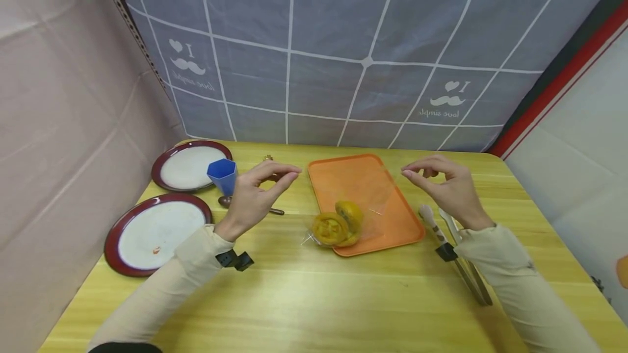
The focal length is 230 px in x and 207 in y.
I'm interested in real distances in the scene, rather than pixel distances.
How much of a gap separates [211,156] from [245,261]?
378 mm

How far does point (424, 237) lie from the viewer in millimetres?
514

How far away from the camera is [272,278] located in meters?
0.44

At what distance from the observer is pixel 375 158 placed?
66.7 cm

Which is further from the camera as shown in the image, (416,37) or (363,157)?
(363,157)

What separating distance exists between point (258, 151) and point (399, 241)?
467 millimetres

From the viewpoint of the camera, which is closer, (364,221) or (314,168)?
(364,221)

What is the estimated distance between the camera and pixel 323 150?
695mm

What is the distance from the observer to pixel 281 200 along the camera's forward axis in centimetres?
57.5

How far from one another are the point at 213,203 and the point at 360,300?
38.2cm

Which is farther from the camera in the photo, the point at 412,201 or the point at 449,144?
the point at 449,144

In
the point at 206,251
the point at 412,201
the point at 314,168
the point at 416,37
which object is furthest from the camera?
the point at 314,168

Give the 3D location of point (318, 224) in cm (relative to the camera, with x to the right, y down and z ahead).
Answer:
(0.8, 10.9, 46.1)

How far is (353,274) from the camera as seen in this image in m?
0.45

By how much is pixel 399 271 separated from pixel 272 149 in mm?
488

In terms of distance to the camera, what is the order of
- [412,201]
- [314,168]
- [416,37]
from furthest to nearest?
[314,168], [412,201], [416,37]

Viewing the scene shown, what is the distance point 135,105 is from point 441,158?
0.72m

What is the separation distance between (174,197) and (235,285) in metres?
0.29

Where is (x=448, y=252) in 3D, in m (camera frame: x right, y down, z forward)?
(0.210, 0.135, 0.360)

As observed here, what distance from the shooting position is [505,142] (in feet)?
2.30

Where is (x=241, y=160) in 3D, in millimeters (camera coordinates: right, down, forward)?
(-209, -49, 650)

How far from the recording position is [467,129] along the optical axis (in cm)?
64.7

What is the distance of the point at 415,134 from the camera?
65.9 centimetres
